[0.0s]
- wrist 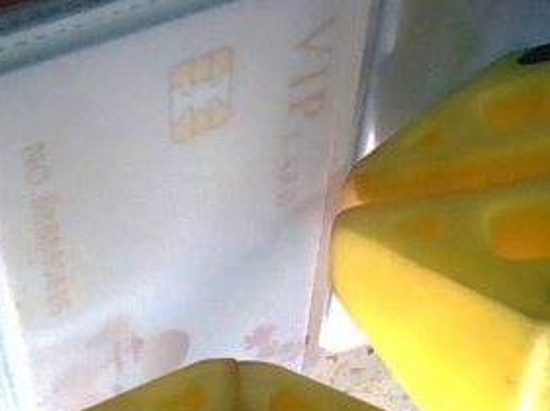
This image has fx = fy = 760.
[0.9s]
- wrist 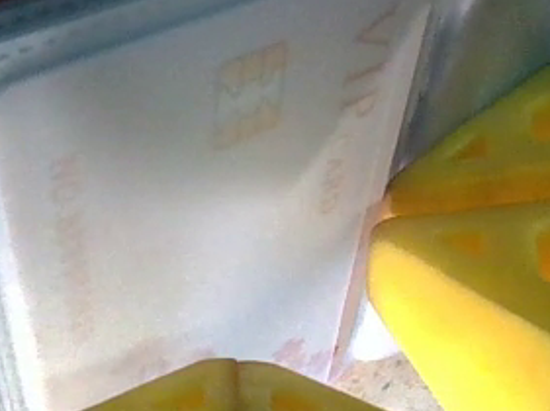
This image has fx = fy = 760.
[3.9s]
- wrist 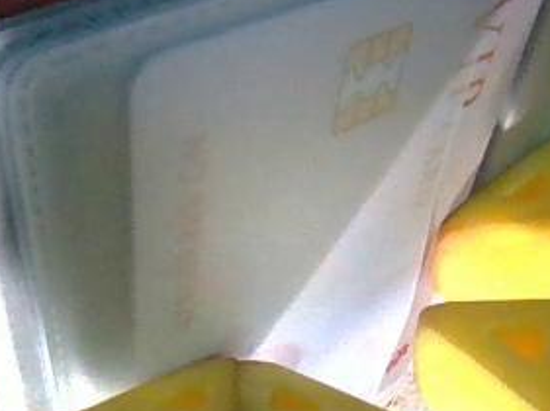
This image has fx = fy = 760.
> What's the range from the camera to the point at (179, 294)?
81 millimetres
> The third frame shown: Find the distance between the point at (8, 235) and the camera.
64 millimetres
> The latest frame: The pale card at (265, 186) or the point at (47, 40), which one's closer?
The point at (47, 40)
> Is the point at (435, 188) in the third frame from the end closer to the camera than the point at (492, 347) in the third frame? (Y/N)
N
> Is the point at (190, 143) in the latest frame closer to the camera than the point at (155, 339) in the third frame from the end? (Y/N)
Y
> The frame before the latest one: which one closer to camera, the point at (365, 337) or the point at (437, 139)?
The point at (437, 139)
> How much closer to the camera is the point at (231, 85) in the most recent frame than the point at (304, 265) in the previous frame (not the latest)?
44 millimetres
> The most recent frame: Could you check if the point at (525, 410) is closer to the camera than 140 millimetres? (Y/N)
Y
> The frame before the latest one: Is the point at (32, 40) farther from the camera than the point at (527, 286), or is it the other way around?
The point at (527, 286)
